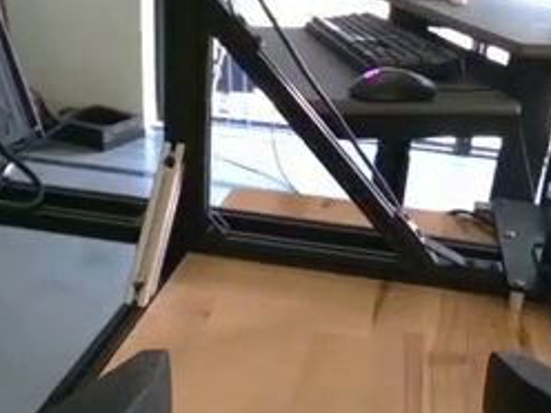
farthest of the point at (x=398, y=78) and the point at (x=129, y=311): point at (x=398, y=78)
closest to lens, the point at (x=367, y=369) or the point at (x=481, y=285): point at (x=367, y=369)
the point at (x=269, y=265) distance to camera (cm): 69.0
the point at (x=129, y=311) / the point at (x=481, y=285) distance (cm): 31.5
sensor-to-point at (x=121, y=114) distance (cm): 373.0
range to the point at (x=234, y=196) (cm): 83.9
est. distance the point at (x=269, y=265) to the point at (x=121, y=114) (cm): 318.5
